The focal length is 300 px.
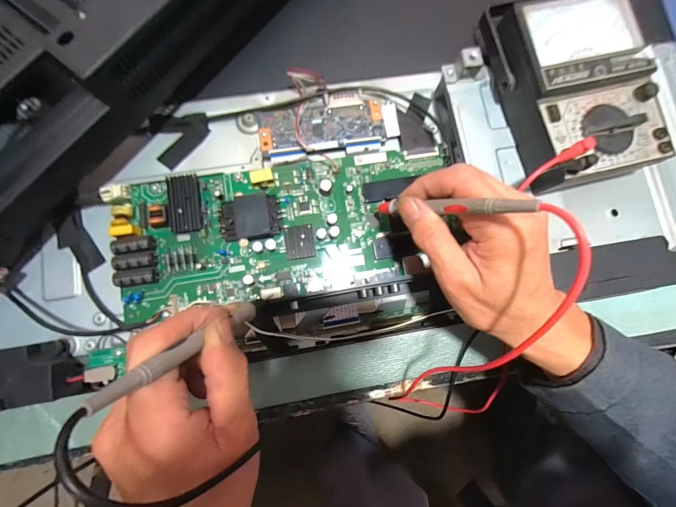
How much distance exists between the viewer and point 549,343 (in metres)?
0.201

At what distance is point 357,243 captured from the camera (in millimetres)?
273

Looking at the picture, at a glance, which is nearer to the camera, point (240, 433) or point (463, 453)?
point (240, 433)

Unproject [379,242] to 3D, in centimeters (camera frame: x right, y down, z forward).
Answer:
(3.8, -1.0, 27.3)

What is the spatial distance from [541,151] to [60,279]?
17.46 inches

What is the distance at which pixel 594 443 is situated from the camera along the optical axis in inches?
8.51

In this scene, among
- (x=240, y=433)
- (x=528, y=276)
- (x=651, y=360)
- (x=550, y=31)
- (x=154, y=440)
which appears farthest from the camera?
(x=550, y=31)

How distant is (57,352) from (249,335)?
0.151 meters

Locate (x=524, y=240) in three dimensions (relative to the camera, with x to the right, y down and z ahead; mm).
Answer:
(105, -7, 169)

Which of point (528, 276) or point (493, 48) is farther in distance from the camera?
point (493, 48)

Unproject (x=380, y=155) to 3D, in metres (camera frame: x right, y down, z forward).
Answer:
(0.041, -0.093, 0.285)

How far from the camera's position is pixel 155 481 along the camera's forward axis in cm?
12.9

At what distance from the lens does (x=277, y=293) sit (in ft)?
0.838

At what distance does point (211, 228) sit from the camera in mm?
268

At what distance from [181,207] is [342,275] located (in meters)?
0.152

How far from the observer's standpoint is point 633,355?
0.199 metres

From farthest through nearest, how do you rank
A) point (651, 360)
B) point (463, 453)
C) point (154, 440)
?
point (463, 453), point (651, 360), point (154, 440)

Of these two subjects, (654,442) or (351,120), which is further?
(351,120)

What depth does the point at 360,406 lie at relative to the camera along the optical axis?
531 mm

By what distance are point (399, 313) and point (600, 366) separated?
0.144 metres

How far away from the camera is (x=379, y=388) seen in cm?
30.8

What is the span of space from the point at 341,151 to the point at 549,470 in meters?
0.399

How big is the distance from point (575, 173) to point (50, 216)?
45.4 cm
